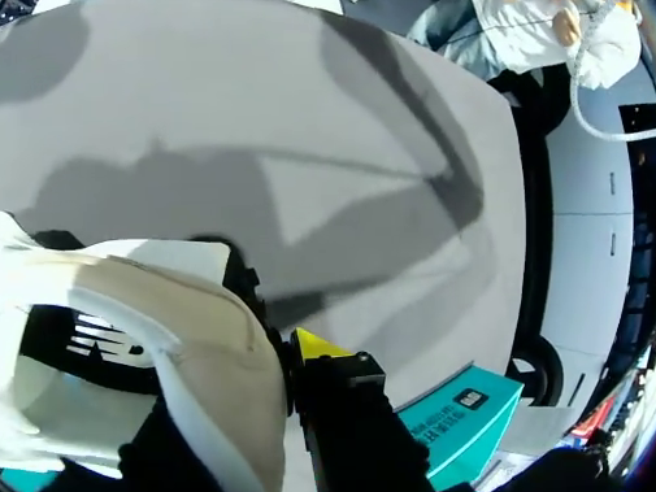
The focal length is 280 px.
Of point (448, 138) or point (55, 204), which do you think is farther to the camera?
point (448, 138)

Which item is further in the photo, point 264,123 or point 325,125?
point 325,125

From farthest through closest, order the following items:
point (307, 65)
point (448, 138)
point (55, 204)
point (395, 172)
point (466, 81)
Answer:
point (466, 81) → point (448, 138) → point (395, 172) → point (307, 65) → point (55, 204)

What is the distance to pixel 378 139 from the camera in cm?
32.6

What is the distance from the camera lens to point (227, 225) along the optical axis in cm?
24.3

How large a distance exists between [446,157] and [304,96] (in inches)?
9.89

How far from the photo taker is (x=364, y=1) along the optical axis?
4.166 ft

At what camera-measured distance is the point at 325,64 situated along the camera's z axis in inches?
11.17

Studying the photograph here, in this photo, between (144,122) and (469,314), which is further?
(469,314)

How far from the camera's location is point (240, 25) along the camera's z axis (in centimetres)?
22.8

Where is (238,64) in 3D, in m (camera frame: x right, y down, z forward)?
(-0.088, -0.193, 0.233)

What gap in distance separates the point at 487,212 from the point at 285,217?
41.8 cm

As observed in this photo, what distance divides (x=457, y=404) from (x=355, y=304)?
0.298 m

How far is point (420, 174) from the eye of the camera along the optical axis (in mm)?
366

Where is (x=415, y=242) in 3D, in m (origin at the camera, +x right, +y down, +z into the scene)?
(0.120, -0.004, 0.366)

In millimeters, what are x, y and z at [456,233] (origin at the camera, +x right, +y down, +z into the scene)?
(213, -18, 418)

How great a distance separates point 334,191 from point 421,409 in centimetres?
38.5

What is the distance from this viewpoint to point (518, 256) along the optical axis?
58.9 cm

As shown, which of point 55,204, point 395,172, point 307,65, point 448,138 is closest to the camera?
point 55,204

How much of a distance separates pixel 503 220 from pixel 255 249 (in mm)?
534

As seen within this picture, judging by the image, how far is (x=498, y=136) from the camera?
51.2 centimetres

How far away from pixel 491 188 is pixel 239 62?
19.82 inches

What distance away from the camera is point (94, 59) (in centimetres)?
15.2
